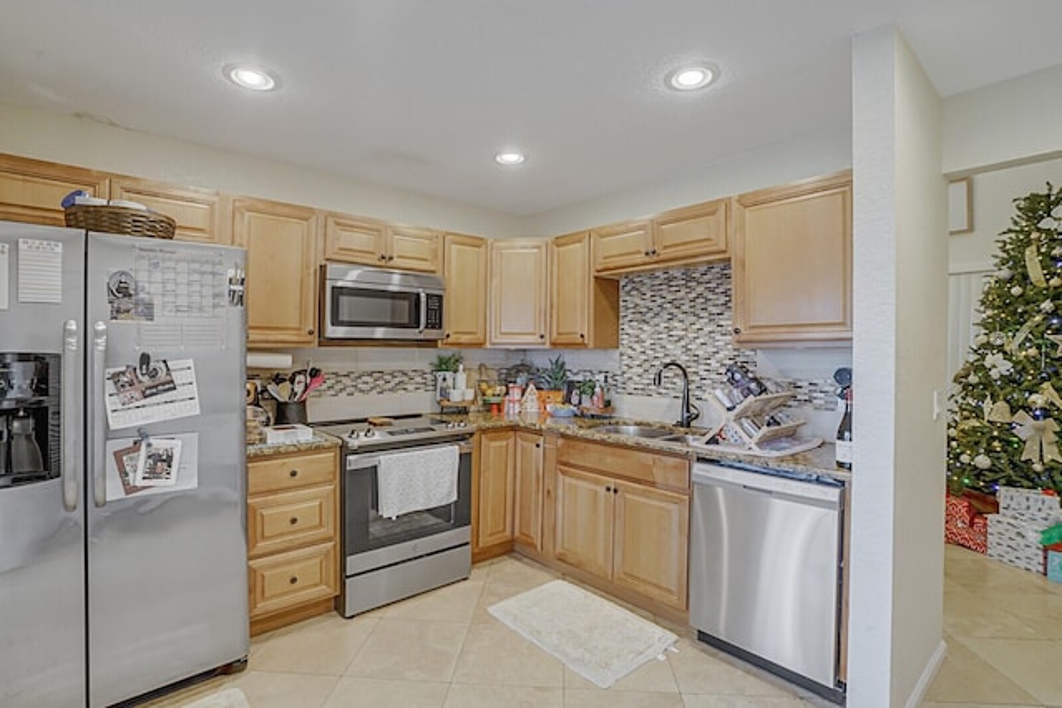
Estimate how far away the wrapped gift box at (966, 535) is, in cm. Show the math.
Opposite edges: (944, 535), (987, 535)
True size ≈ 29.1 cm
Size in the image = 987 − 944 = 43 px
Focal length ≈ 530 px
Depth = focal length × true size ÷ size in the image = 530 × 29.1 ÷ 43 = 358.7 cm
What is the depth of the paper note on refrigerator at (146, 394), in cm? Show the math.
Opposite edges: (104, 401), (197, 384)
True size ≈ 34.9 cm
Size in the image = √((197 − 104)² + (401 − 384)²) = 95 px
Depth = focal length × true size ÷ size in the image = 530 × 34.9 ÷ 95 = 194.7 cm
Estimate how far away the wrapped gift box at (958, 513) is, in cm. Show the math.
Opposite edges: (960, 497), (960, 527)
True size ≈ 21.2 cm
Size in the image = 527 − 497 = 30 px
Depth = focal length × true size ÷ size in the image = 530 × 21.2 ÷ 30 = 374.5 cm
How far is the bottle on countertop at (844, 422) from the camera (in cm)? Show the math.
Opposite edges: (844, 388), (843, 468)
True size ≈ 30.8 cm
Size in the image = √((844 − 843)² + (468 − 388)²) = 80 px
Depth = focal length × true size ÷ size in the image = 530 × 30.8 ÷ 80 = 204.1 cm
